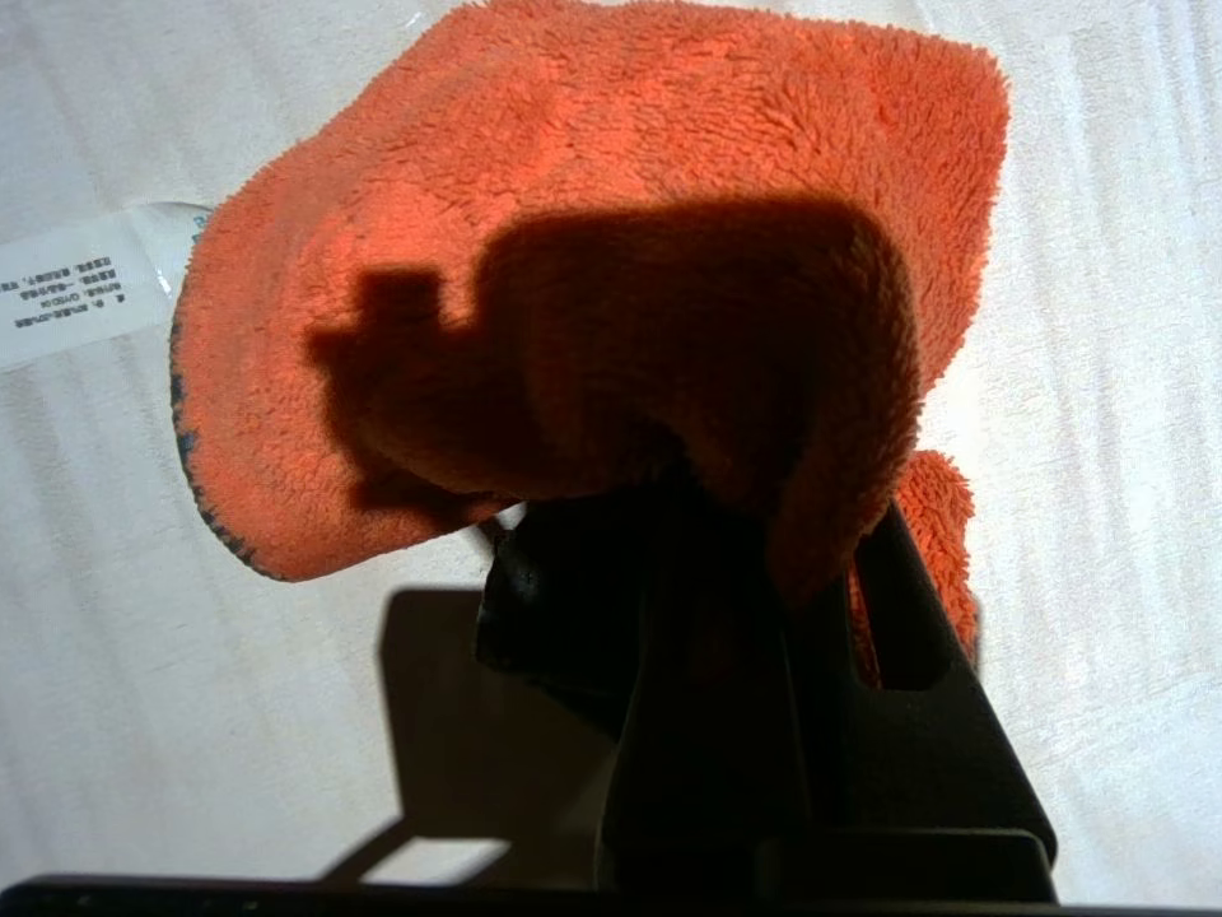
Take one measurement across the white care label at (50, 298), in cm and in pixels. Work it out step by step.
Real span ≈ 2.0 cm
Edges: (34, 237), (64, 349)
Apparent span = √((64 - 34)² + (349 - 237)²) = 116 px
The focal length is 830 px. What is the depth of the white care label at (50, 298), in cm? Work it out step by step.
Depth = focal length · real span / apparent span = 830 · 2.0 / 116 = 14.3 cm
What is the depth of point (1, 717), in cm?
15.2
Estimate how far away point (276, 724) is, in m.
0.158
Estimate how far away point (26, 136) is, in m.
0.143
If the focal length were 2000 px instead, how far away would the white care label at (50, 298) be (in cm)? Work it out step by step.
Depth = focal length · real span / apparent span = 2000 · 2.0 / 116 = 34.5 cm
